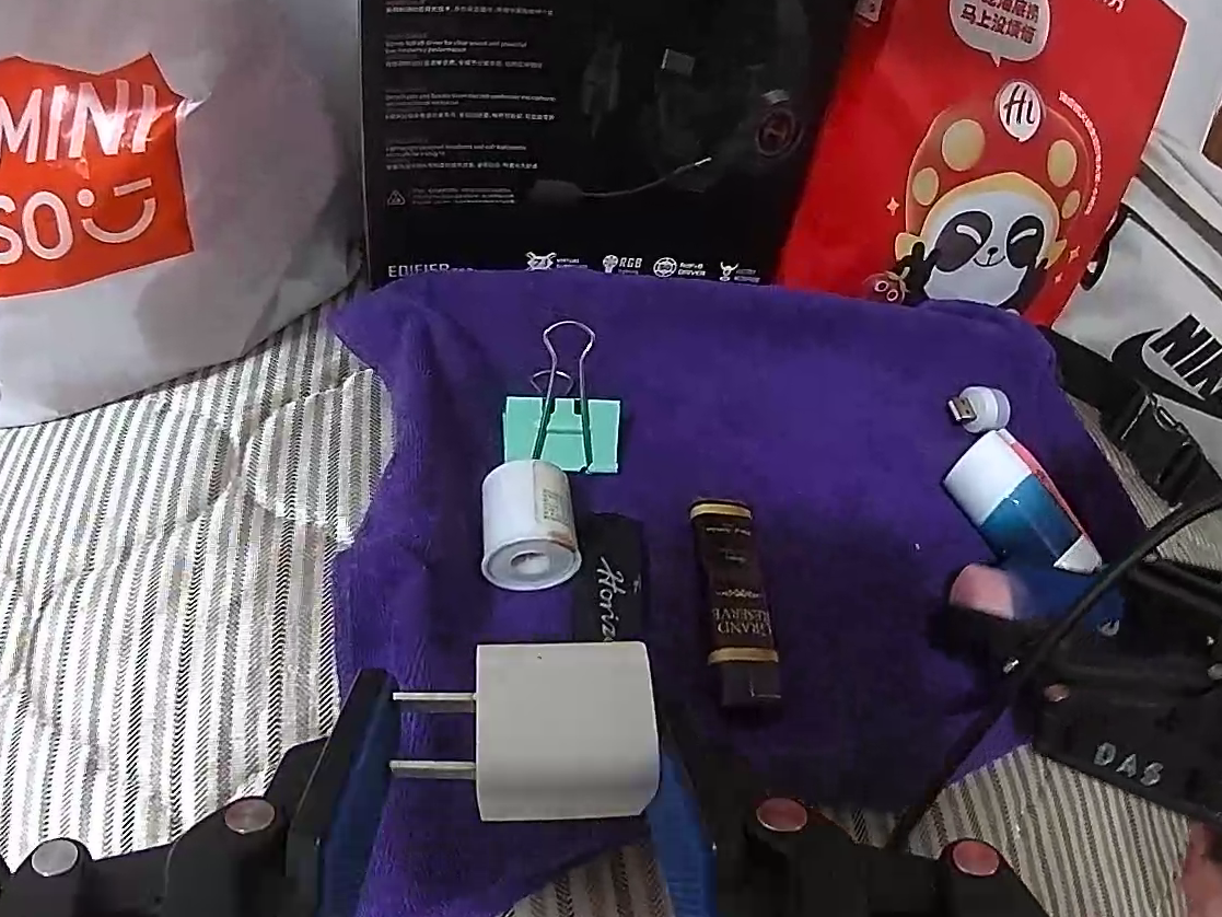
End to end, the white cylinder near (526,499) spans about four centimetres.
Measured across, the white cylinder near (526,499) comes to three centimetres.
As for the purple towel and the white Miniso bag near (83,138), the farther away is the purple towel.
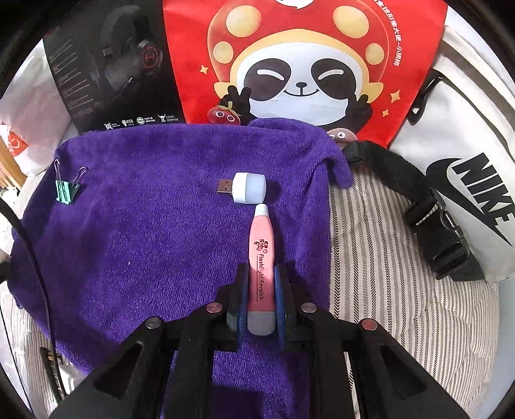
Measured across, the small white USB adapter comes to two centimetres.
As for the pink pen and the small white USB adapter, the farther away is the small white USB adapter.
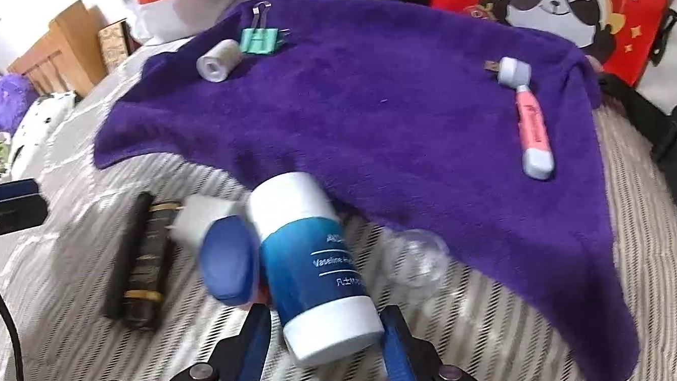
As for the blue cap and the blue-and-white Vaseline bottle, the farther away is the blue cap.
